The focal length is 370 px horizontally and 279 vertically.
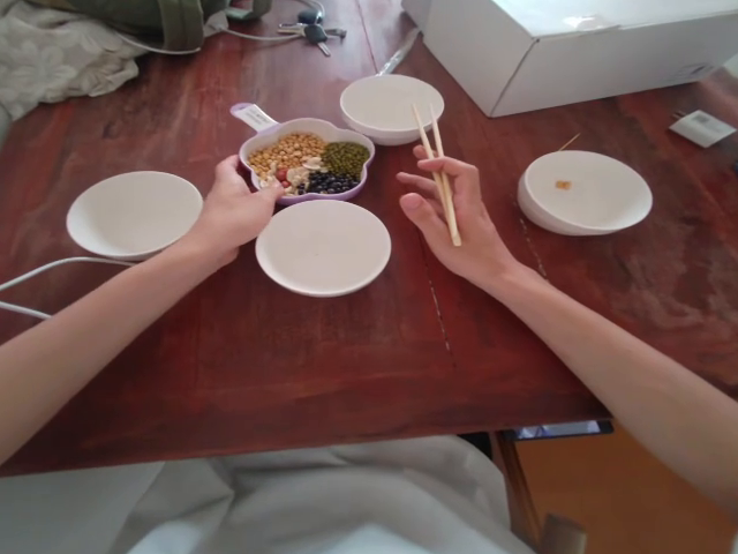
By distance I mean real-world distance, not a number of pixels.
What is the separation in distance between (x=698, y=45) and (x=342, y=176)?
1.583 feet

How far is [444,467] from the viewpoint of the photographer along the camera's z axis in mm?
445

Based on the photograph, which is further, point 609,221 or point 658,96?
point 658,96

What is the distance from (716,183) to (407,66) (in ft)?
1.439

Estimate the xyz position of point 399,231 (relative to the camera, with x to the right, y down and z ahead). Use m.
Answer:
(0.032, -0.065, 0.392)

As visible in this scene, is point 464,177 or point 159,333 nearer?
point 464,177

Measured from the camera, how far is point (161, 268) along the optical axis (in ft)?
0.843

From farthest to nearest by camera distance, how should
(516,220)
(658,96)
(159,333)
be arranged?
(658,96) → (516,220) → (159,333)

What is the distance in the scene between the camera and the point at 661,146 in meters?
0.457

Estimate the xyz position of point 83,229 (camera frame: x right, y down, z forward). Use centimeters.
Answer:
(-25.7, -5.6, 30.8)

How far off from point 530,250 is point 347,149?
24.6 centimetres

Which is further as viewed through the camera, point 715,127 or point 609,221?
point 715,127

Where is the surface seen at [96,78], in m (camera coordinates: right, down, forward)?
(-0.356, -0.341, 0.411)

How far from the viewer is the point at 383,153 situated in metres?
0.424

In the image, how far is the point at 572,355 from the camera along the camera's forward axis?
0.323 m

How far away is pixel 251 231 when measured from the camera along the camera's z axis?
0.293 metres

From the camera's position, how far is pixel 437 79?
48.3 centimetres

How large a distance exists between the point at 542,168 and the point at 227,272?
13.41 inches

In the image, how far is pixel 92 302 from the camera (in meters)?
0.249

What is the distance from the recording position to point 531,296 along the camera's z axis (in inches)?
12.35

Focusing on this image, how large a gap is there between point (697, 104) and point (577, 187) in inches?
13.83

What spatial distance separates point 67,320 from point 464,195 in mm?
322

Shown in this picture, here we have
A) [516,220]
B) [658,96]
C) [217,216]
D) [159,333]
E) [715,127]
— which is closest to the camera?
[217,216]
